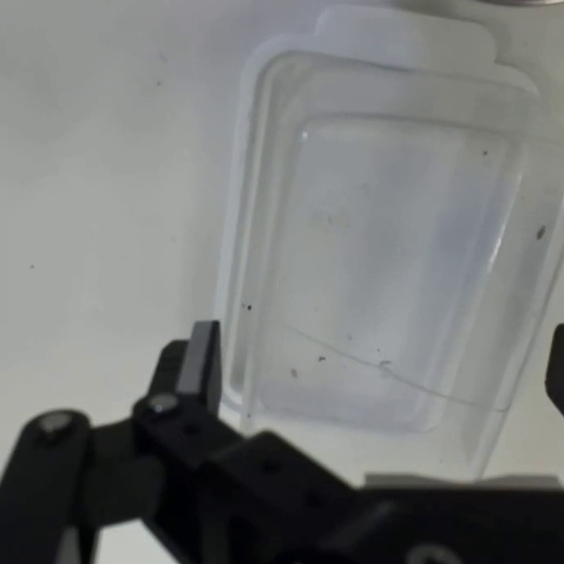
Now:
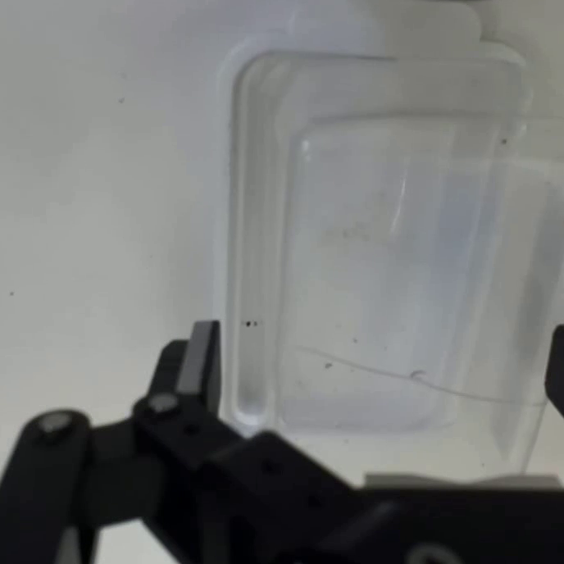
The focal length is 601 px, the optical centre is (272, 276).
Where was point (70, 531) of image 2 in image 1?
on the gripper
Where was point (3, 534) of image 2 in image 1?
on the gripper
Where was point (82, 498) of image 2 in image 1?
on the gripper
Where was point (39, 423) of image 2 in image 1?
on the gripper
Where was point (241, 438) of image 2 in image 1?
on the gripper
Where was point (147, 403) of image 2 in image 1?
on the gripper
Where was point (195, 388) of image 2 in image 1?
on the gripper
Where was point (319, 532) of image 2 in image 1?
on the gripper
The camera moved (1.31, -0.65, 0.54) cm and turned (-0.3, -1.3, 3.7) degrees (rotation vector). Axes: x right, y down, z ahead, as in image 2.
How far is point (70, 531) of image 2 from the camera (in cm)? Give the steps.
Match in image 1: it moves with the camera, so can't triangulate
Estimated depth ≈ 8.6 cm
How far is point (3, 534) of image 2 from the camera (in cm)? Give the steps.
Match in image 1: it moves with the camera, so can't triangulate
Estimated depth ≈ 8.4 cm
